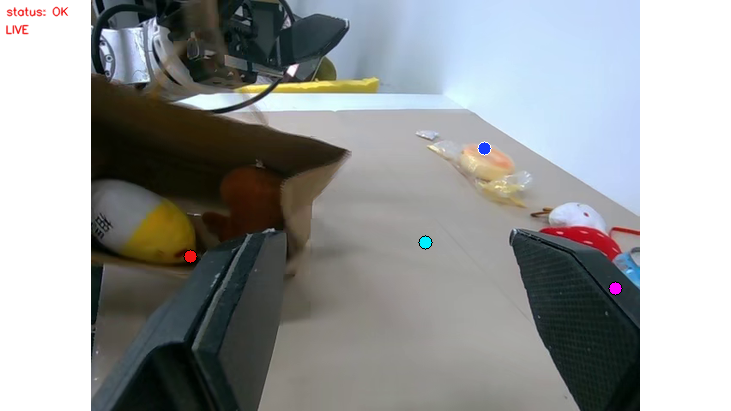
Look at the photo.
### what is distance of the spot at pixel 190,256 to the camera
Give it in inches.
It's 11.0 inches away.

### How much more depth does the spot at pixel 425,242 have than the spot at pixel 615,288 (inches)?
The spot at pixel 425,242 is farther by 13.9 inches.

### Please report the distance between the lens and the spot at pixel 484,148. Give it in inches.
It's about 23.8 inches away.

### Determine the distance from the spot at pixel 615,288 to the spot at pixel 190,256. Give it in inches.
I get 11.4 inches.

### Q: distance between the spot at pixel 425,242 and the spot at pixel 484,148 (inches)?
Close to 10.7 inches.

